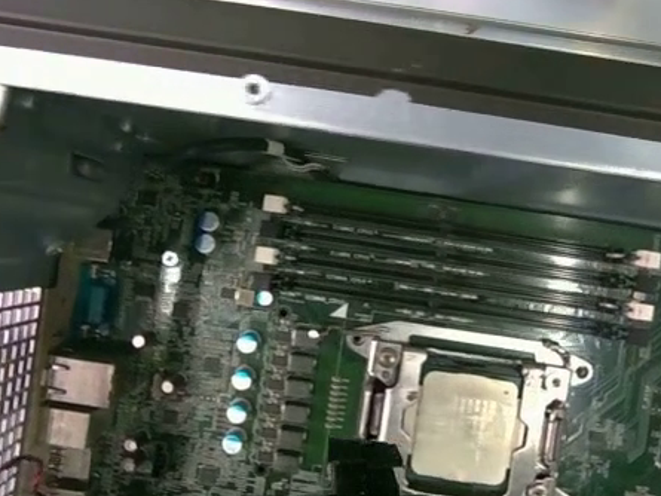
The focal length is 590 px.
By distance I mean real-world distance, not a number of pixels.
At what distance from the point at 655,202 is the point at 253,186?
5.97 inches

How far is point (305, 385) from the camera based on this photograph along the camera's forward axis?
242 mm

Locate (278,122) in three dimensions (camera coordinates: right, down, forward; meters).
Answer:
(-0.009, -0.021, 0.098)

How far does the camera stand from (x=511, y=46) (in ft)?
0.314

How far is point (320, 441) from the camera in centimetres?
24.8

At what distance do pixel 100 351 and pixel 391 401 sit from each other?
0.387 feet

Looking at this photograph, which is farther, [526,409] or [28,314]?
[526,409]

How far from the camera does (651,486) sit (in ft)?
0.813

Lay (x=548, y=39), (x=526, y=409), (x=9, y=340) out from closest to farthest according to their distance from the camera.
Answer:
(x=9, y=340) → (x=526, y=409) → (x=548, y=39)

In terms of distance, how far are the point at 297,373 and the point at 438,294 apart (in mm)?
68

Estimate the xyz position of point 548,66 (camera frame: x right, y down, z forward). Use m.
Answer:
(0.036, -0.030, 0.096)

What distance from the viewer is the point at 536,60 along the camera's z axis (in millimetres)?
96

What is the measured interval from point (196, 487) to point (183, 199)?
122 millimetres

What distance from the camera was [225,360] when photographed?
9.77 inches

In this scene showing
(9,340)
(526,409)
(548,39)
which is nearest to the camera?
(9,340)

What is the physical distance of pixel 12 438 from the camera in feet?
0.672

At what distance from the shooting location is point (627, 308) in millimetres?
232

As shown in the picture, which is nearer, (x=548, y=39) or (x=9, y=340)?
(x=9, y=340)

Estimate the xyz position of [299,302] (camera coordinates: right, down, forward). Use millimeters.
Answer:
(-13, 23, 248)

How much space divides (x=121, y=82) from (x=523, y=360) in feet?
0.656

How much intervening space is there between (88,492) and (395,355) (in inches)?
5.36

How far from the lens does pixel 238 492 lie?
24.8cm

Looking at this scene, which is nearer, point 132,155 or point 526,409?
point 132,155
